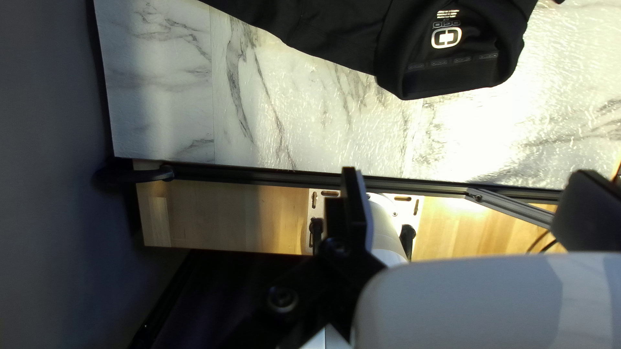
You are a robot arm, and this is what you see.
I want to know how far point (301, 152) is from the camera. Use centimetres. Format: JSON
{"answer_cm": 54.1}
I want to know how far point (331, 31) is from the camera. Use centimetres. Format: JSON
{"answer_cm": 47.2}
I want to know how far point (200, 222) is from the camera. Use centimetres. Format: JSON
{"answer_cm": 60.0}
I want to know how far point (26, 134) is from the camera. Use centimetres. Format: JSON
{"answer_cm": 40.3}
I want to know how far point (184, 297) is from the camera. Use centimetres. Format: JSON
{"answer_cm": 81.7}
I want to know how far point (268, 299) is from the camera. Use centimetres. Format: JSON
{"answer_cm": 9.0}
